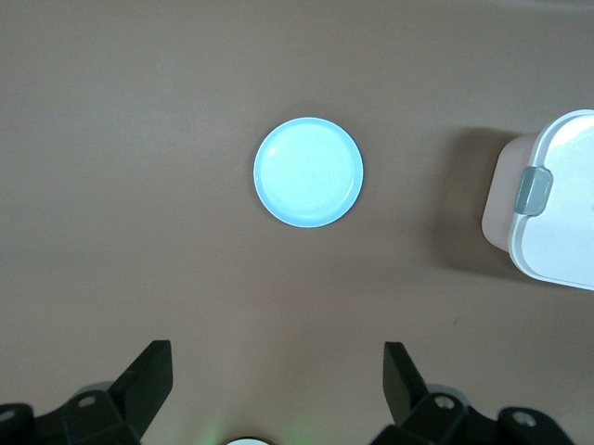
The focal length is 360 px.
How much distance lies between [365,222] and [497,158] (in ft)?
0.839

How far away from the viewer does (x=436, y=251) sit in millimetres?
653

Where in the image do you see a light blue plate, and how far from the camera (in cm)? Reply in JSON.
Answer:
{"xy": [308, 171], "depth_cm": 62.0}

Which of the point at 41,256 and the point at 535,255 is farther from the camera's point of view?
the point at 41,256

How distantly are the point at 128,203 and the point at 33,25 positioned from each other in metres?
0.320

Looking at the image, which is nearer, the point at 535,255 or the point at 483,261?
the point at 535,255

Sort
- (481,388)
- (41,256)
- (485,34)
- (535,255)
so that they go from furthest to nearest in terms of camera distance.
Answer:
(481,388) → (41,256) → (485,34) → (535,255)

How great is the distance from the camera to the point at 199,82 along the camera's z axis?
0.601m

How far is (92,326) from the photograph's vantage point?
2.199ft

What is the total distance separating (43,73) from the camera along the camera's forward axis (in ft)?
1.956

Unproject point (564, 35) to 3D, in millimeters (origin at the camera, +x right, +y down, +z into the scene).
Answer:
(440, -318, 594)

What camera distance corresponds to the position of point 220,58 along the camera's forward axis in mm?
595

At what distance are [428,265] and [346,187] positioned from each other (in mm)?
211

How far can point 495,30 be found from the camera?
0.592 metres

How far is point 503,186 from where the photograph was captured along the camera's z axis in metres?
0.574

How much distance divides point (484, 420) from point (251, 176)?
56.0 centimetres

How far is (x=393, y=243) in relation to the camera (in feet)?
2.132

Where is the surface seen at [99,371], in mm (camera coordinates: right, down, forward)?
(-385, 279, 685)
